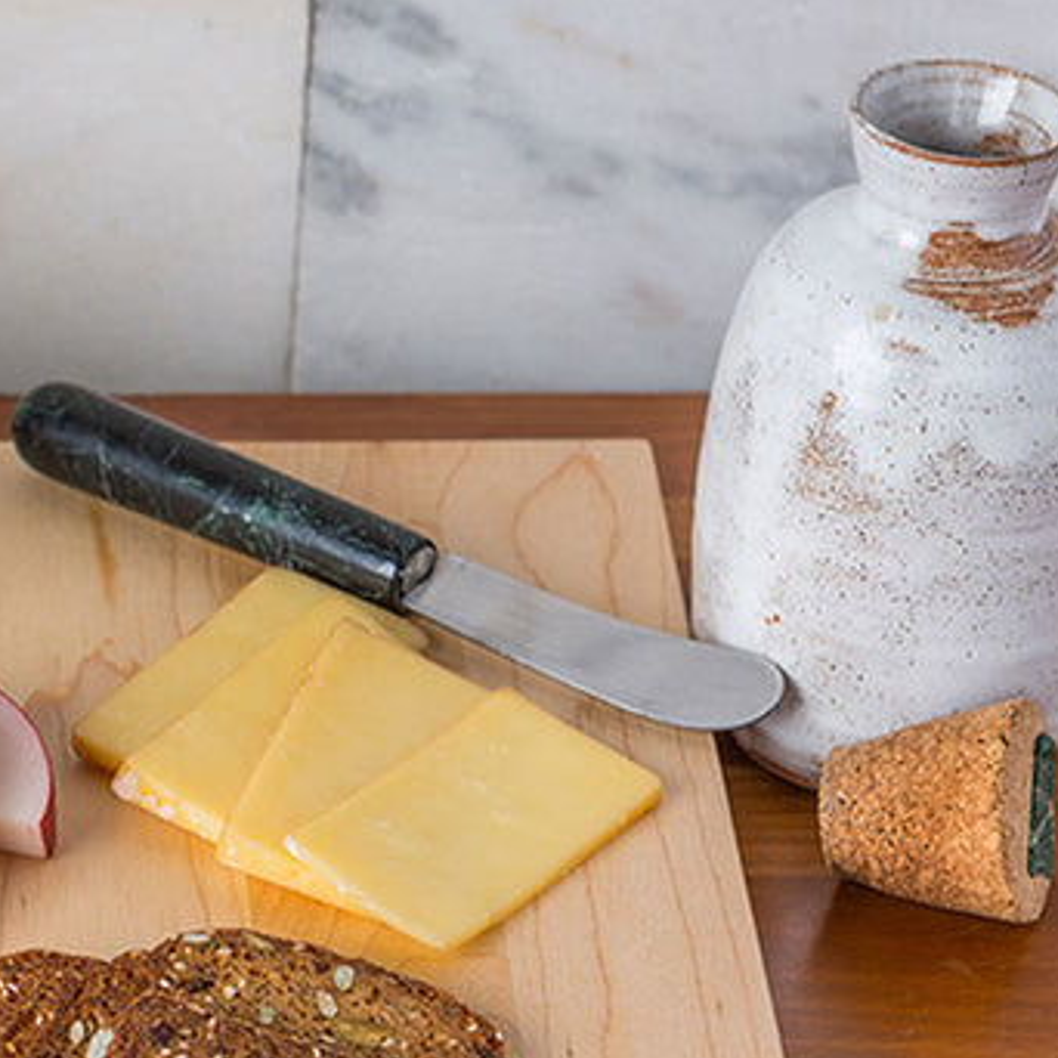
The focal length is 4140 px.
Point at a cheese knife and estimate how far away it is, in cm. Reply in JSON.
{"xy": [382, 561], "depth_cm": 77.6}
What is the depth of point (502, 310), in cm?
90.6
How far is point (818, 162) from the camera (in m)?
0.89
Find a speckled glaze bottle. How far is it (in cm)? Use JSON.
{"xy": [923, 428], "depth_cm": 71.5}
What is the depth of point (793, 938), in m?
0.74
